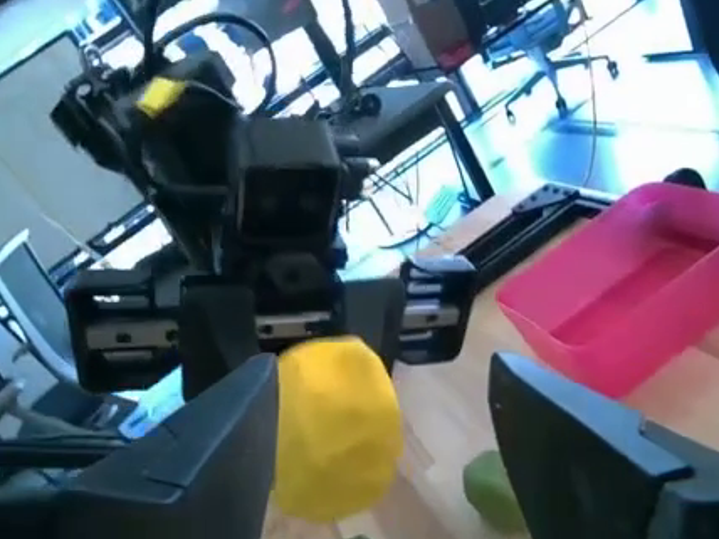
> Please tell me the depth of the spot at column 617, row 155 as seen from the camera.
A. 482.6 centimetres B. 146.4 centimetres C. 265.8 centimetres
C.
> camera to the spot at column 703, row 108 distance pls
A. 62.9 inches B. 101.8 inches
B.
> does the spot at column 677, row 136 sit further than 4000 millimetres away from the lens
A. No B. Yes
A.
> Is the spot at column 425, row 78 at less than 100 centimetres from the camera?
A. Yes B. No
B.
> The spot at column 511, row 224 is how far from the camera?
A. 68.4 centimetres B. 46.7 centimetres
A.
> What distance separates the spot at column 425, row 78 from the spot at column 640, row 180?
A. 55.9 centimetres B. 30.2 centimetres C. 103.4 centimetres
C.
